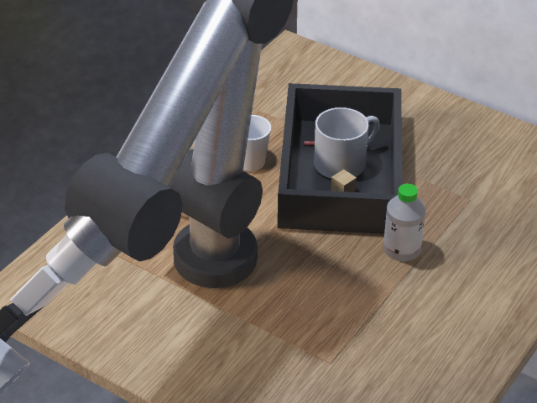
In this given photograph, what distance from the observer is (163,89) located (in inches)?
68.35

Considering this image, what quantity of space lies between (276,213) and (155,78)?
154.2 centimetres

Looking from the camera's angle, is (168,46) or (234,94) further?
(168,46)

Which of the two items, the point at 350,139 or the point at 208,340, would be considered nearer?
the point at 208,340

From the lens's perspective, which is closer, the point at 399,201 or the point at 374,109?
the point at 399,201

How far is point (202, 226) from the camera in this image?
2021mm

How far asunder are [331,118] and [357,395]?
55.8cm

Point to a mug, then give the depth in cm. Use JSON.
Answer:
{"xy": [342, 141], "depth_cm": 220.0}

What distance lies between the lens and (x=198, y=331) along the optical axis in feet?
6.57

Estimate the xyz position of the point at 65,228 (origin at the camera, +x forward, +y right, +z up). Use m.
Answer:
(1.676, -0.257, -0.035)

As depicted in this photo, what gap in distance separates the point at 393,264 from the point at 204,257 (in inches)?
11.99

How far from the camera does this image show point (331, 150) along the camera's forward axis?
2.22 m

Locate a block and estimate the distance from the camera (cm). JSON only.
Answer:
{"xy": [343, 182], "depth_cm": 221.2}

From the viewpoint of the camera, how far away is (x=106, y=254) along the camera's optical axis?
1671 mm

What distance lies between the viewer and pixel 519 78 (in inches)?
95.54

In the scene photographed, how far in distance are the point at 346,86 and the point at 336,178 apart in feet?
0.68

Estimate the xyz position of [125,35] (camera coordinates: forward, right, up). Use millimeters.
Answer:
(3819, -413, 478)

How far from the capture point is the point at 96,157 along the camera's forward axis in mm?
1685

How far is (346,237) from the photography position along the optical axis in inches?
85.01
